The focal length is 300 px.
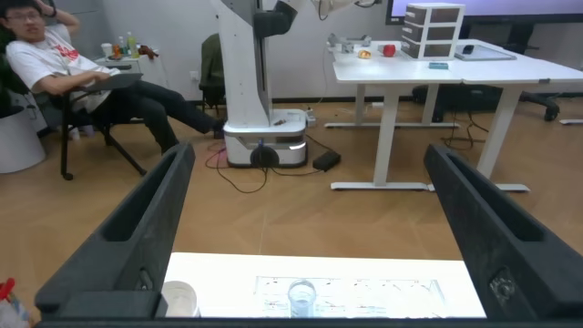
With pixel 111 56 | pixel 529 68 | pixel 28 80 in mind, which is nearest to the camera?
pixel 529 68

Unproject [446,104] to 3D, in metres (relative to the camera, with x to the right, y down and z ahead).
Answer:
(1.538, -0.566, 2.807)

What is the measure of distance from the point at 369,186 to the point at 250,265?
4.743 feet

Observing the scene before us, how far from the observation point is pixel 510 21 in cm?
245.6

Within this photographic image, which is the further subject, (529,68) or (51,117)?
(51,117)

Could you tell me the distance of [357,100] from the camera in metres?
2.506

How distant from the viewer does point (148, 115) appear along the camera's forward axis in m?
1.903

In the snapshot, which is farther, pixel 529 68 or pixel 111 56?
pixel 111 56

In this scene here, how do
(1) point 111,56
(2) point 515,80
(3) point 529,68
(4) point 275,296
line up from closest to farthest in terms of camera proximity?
(4) point 275,296 < (2) point 515,80 < (3) point 529,68 < (1) point 111,56

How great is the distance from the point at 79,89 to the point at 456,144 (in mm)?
2653

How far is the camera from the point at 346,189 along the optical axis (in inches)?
72.84

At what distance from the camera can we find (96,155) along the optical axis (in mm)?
2419

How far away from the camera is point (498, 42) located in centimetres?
268.7

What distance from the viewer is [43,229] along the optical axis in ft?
5.496

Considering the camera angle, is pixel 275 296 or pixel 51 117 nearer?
pixel 275 296

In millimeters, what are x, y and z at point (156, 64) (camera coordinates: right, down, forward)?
(-1353, -1028, 3037)

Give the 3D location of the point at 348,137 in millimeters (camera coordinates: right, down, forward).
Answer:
(522, -220, 2484)

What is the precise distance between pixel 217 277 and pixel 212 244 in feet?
3.536

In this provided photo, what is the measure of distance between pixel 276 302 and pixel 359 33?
3006 millimetres

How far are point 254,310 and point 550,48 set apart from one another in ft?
12.443

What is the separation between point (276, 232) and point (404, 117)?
189.0cm

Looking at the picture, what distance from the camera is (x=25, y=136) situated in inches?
87.41

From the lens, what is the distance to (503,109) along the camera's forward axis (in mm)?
1521
